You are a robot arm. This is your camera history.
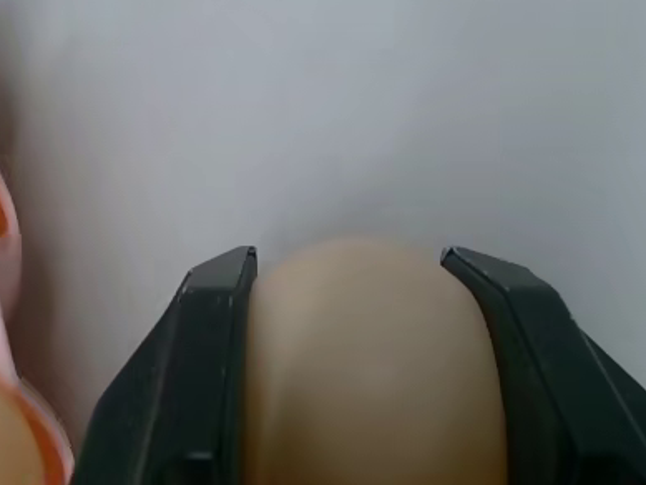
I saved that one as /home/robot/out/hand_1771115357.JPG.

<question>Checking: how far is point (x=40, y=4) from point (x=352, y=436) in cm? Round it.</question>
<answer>13 cm</answer>
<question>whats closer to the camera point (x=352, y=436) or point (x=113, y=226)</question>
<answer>Point (x=352, y=436)</answer>
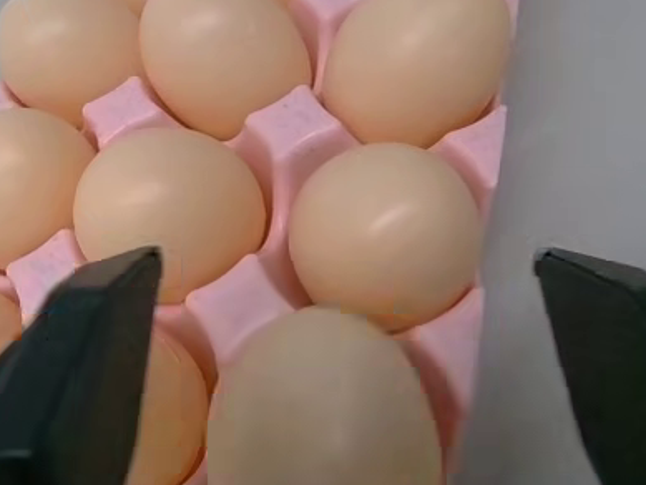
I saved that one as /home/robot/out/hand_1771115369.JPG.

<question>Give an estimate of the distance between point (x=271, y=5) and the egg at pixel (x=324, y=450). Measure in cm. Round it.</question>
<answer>11 cm</answer>
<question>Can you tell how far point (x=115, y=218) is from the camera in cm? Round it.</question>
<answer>13 cm</answer>
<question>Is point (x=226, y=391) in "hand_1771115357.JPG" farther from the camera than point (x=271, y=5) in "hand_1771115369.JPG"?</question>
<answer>No</answer>
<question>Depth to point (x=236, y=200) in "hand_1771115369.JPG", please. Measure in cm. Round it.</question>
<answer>14 cm</answer>
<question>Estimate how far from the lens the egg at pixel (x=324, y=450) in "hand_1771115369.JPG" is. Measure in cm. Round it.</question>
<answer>9 cm</answer>
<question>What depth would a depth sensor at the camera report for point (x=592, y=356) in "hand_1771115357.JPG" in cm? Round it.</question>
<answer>7 cm</answer>
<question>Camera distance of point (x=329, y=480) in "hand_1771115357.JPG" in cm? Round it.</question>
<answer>7 cm</answer>
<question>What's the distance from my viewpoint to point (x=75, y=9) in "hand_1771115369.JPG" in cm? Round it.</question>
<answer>17 cm</answer>
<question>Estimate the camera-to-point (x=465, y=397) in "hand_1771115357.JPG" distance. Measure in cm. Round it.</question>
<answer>7 cm</answer>
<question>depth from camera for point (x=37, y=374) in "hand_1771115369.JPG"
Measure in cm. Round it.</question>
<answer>7 cm</answer>
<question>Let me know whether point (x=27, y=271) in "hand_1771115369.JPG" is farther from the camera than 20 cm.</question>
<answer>No</answer>
